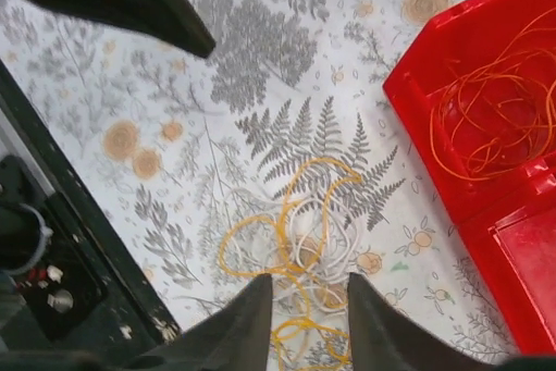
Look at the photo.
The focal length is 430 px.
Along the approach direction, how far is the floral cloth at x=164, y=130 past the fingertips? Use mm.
About 246 mm
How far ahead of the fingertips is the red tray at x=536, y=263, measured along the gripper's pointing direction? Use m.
About 0.091 m
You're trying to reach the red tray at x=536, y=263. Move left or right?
Right
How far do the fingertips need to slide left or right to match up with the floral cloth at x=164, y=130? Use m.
Left 0.139 m
